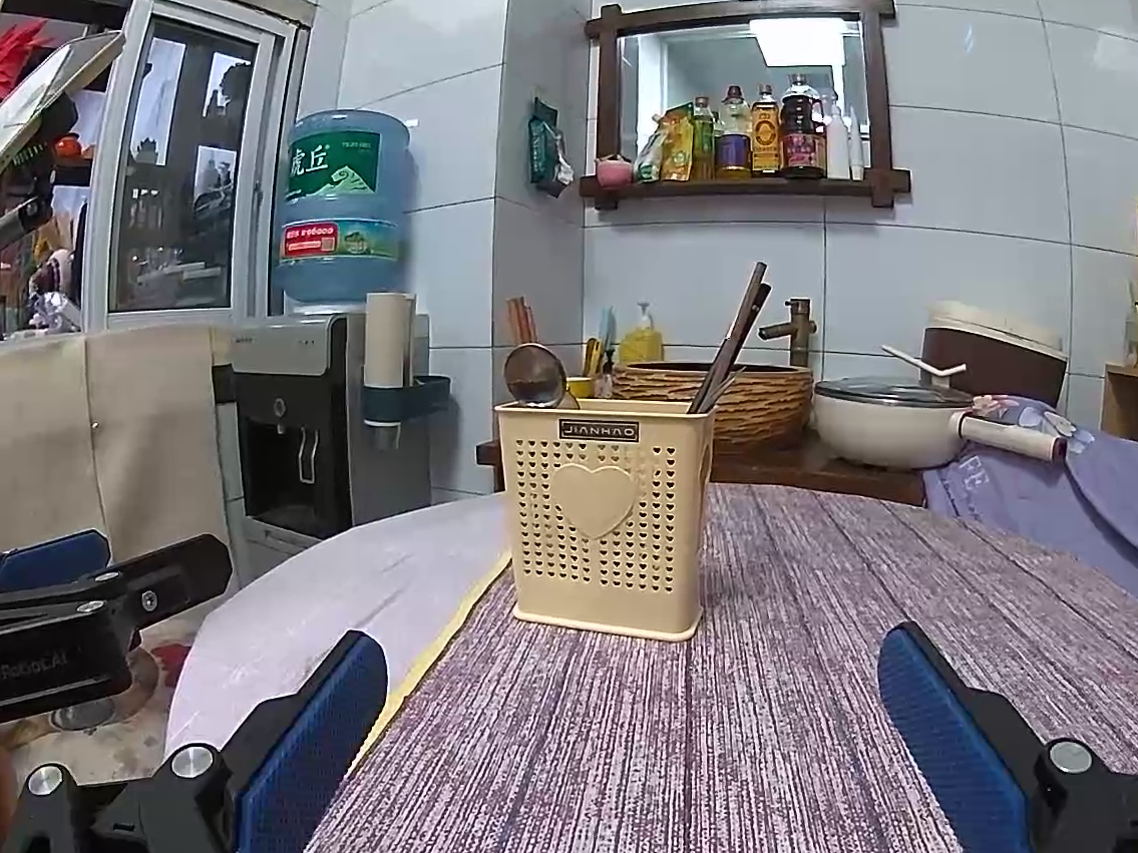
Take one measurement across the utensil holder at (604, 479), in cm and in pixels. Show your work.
Actual span ≈ 13.5 cm
Edge pixels: (507, 511), (701, 523)
Span in pixels = √((701 - 507)² + (523 - 511)²) = 194 px
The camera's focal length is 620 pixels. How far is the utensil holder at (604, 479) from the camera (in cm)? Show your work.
Depth = focal length · actual span / span in pixels = 620 · 13.5 / 194 = 43.1 cm
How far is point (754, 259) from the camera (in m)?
1.377
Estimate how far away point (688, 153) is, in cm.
129.1
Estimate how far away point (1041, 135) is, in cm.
107.1
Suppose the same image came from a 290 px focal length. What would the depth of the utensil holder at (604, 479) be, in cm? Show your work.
Depth = focal length · actual span / span in pixels = 290 · 13.5 / 194 = 20.2 cm
